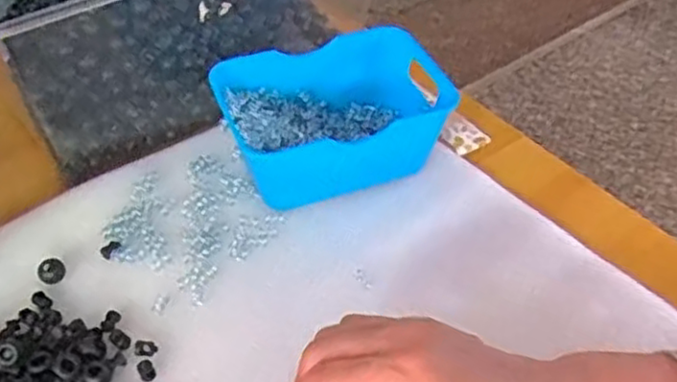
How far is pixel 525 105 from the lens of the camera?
140.5cm

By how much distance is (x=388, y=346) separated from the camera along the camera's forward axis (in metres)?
0.293

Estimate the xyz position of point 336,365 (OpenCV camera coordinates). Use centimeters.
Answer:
(-0.1, 7.2, 29.5)

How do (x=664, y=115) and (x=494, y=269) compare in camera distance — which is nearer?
(x=494, y=269)

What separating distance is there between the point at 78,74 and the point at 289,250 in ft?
0.700

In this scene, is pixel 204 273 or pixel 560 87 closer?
pixel 204 273

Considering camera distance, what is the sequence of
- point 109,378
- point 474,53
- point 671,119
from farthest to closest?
point 474,53 > point 671,119 > point 109,378

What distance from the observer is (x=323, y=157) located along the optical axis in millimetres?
452

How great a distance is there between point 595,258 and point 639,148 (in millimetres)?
944

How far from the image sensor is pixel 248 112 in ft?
1.595

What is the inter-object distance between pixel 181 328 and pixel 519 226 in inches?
8.97

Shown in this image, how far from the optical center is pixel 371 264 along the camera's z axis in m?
0.452

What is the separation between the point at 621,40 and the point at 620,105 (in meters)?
0.254

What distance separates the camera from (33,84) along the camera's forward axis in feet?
1.729

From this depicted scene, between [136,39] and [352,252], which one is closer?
[352,252]

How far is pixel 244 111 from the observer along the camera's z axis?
0.485 meters

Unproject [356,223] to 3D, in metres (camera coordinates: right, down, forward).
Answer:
(0.012, 0.022, 0.477)

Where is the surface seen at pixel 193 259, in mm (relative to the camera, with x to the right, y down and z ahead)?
(-93, 44, 452)

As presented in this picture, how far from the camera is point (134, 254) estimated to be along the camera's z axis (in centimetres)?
45.3

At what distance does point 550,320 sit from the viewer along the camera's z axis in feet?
1.400

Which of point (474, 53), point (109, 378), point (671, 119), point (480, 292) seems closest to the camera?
point (109, 378)

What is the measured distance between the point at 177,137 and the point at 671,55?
1297mm

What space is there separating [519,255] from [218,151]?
0.224 m
